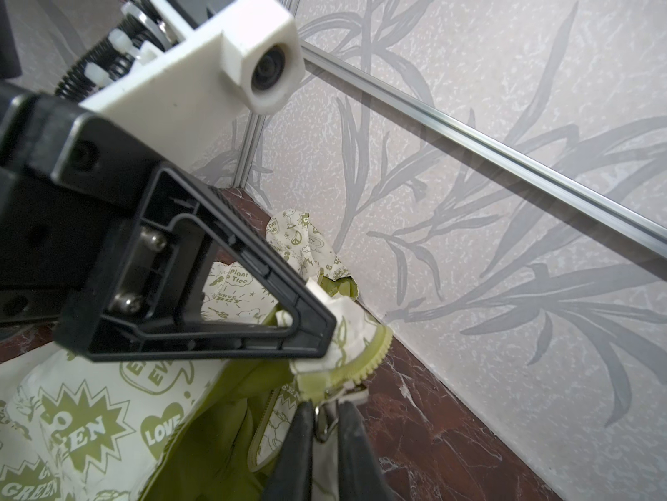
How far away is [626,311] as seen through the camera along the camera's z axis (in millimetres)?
441

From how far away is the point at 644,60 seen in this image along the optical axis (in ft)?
1.311

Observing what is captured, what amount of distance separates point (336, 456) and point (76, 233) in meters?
0.099

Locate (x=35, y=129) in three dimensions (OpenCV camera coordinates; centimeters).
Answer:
(-7.3, -2.8, 6.6)

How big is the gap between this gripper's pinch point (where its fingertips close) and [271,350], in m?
0.025

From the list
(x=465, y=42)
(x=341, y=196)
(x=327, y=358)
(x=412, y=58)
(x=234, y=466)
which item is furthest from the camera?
(x=341, y=196)

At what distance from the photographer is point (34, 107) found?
0.067m

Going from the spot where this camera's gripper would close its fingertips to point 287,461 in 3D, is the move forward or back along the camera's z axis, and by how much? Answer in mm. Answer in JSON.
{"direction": "back", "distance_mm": 27}

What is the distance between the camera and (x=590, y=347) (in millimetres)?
470

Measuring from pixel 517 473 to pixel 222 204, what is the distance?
62.6 centimetres

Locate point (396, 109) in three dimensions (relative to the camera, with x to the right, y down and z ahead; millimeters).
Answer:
(120, -257, 556)

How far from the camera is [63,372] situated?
15.2 centimetres

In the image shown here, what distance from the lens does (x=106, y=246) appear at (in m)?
0.089

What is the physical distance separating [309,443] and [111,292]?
0.074 m

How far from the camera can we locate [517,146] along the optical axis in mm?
491

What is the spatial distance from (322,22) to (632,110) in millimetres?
602

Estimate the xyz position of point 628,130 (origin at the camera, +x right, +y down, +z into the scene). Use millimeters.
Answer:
(415, -158, 416)

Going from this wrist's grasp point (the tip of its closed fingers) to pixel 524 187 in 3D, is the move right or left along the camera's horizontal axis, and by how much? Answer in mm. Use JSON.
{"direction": "right", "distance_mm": 327}

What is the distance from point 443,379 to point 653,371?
30.8cm

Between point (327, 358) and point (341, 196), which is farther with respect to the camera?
point (341, 196)

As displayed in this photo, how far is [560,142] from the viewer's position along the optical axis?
0.459m

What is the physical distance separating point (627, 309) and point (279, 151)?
775mm

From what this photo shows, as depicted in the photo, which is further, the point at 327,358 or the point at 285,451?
the point at 327,358

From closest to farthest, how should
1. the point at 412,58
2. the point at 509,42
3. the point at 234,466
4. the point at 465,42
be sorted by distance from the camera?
the point at 234,466 < the point at 509,42 < the point at 465,42 < the point at 412,58

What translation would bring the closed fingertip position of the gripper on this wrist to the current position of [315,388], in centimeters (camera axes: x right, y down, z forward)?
(-0.2, -0.4, 0.8)

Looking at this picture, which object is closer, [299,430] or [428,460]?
[299,430]

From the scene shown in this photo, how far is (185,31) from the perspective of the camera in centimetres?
10.0
